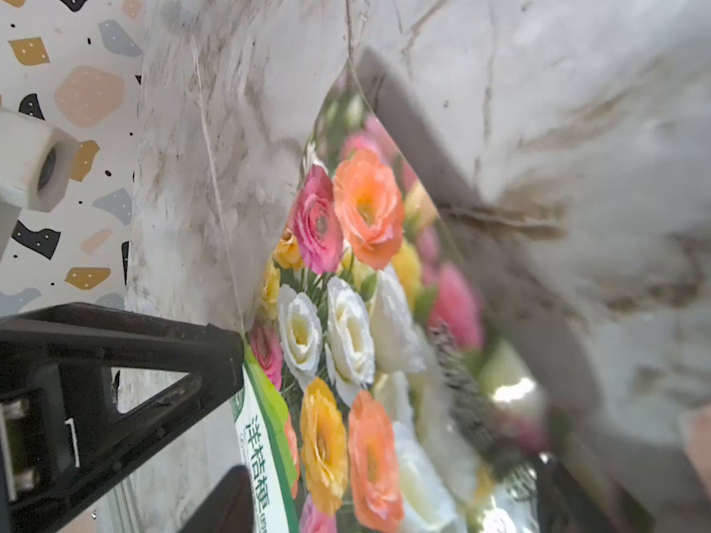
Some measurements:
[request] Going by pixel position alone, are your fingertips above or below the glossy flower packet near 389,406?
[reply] below
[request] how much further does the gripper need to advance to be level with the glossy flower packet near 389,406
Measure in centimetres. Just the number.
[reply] 2.7
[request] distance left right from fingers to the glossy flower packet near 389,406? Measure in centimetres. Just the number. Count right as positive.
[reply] -0.3
